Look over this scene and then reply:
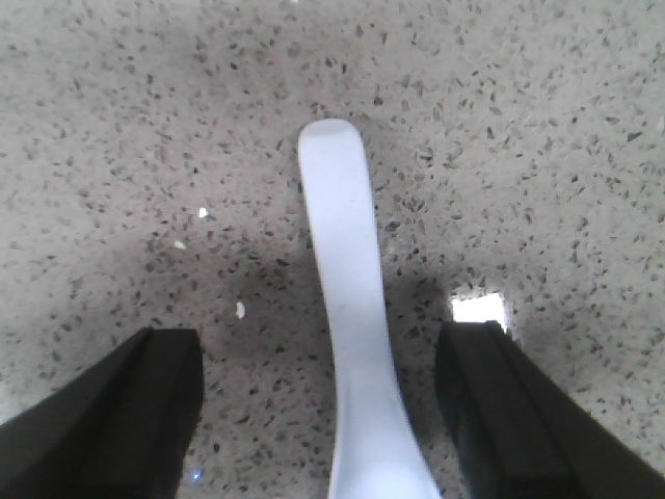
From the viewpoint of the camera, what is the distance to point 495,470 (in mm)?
75

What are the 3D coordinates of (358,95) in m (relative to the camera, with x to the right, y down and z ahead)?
(0.011, -0.038, 0.148)

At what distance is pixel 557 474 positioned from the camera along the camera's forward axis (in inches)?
2.80

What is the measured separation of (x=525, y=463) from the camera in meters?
0.07

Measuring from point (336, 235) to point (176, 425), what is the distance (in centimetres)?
6.1

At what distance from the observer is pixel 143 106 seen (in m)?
0.15

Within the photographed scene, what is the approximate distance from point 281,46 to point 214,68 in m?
0.02

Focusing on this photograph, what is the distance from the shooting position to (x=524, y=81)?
148mm

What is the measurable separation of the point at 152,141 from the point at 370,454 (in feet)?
0.34

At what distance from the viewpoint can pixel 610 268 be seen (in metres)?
0.15

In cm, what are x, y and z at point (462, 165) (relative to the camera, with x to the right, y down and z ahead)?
(4.0, -1.7, 14.8)

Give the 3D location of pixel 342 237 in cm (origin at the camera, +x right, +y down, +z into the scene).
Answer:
(0.5, 0.3, 13.2)

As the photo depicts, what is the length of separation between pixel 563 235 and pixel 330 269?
0.226 feet

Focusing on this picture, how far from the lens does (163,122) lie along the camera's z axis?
14.9cm

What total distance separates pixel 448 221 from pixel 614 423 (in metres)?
0.07

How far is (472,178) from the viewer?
0.486 ft

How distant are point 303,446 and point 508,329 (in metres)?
0.07

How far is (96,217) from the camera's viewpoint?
5.87 inches
